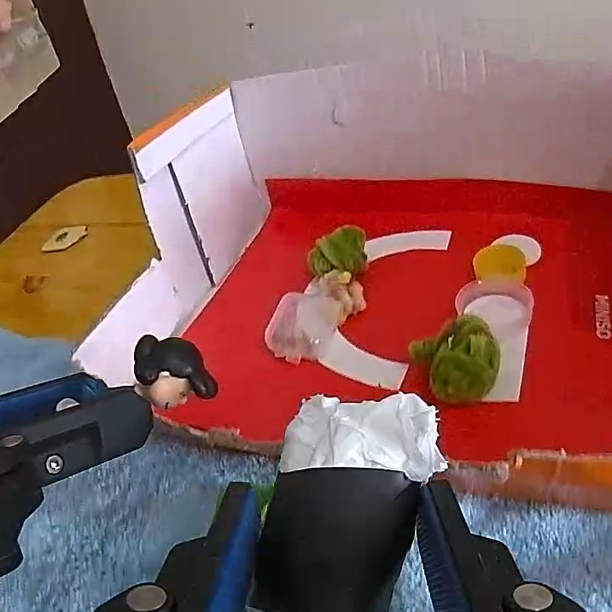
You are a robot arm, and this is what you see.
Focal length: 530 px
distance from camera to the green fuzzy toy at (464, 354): 21.7 centimeters
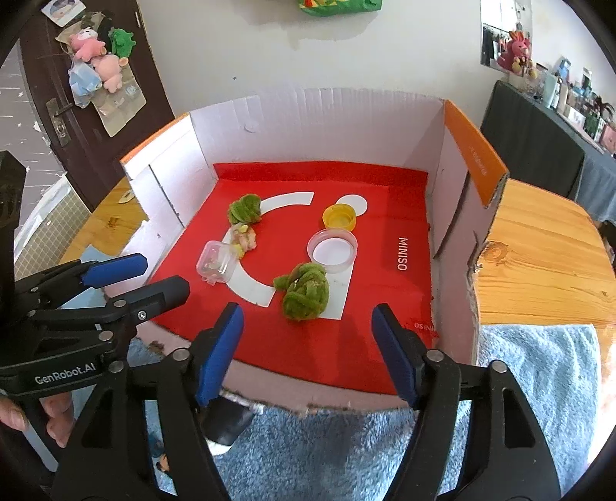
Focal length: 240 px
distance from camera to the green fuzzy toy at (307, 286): 15.0 centimeters
